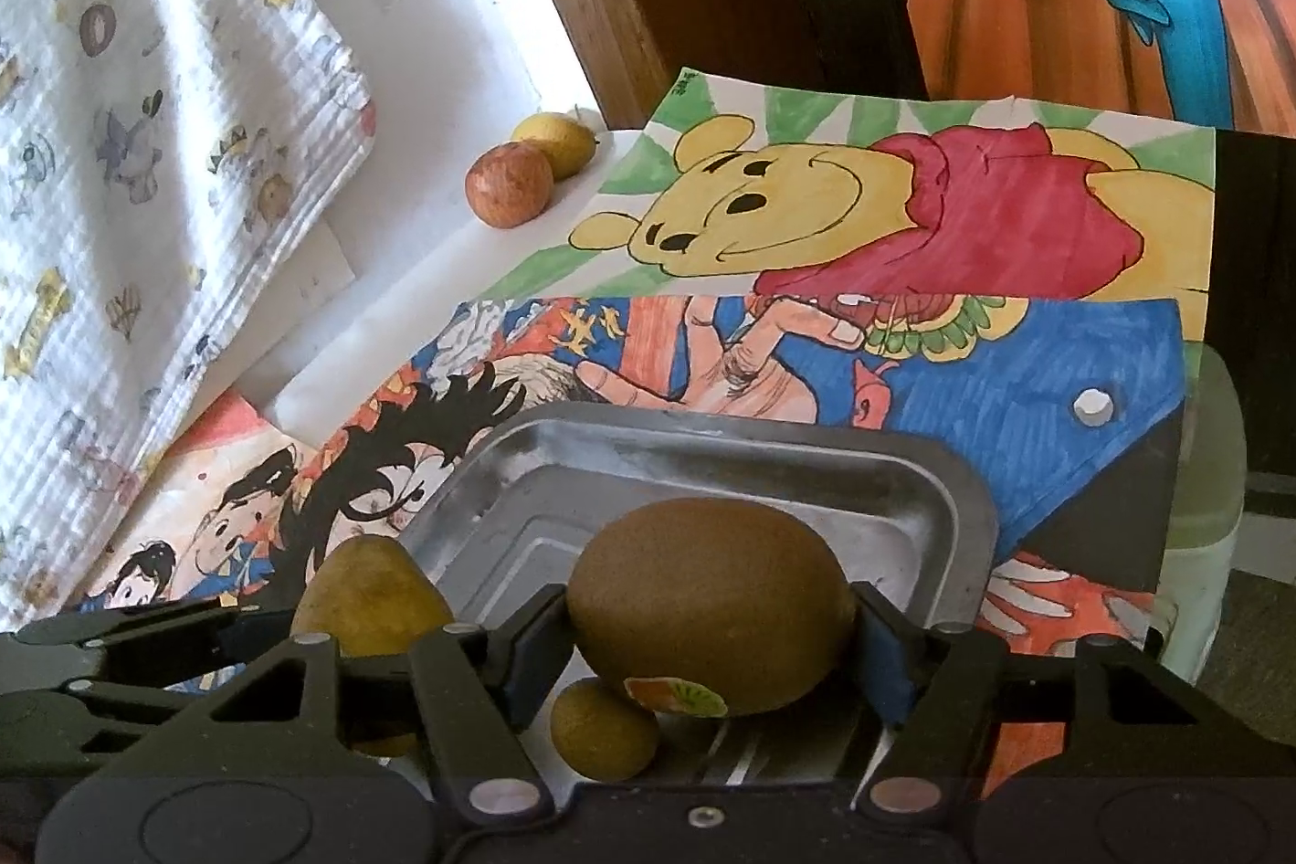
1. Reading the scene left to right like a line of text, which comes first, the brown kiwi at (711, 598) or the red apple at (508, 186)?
the red apple
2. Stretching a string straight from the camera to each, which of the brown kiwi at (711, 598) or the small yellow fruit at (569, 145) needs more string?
the small yellow fruit
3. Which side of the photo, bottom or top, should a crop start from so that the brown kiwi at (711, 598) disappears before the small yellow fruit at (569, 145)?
bottom
